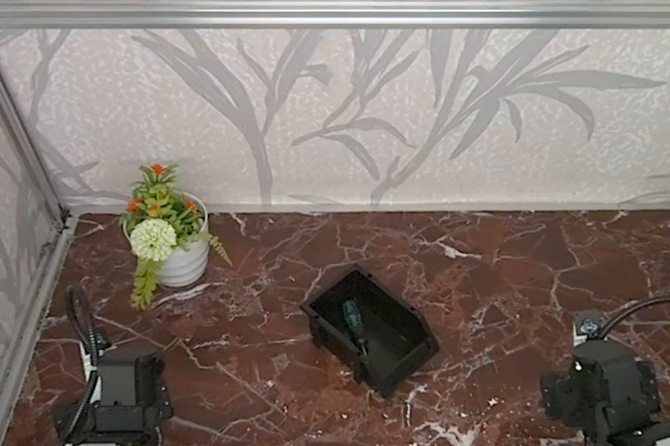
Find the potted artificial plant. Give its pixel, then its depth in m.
(164, 226), 0.990 m
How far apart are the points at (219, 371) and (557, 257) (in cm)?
60.4
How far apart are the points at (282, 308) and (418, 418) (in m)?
0.29
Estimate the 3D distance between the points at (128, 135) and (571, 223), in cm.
79.4
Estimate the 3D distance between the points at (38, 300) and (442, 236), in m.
0.71
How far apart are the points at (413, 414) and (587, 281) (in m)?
0.40
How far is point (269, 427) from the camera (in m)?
0.96
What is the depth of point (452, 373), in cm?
101.9
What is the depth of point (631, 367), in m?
0.72
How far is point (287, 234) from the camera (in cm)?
120.4
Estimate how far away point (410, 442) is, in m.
0.95
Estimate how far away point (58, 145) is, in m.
1.16
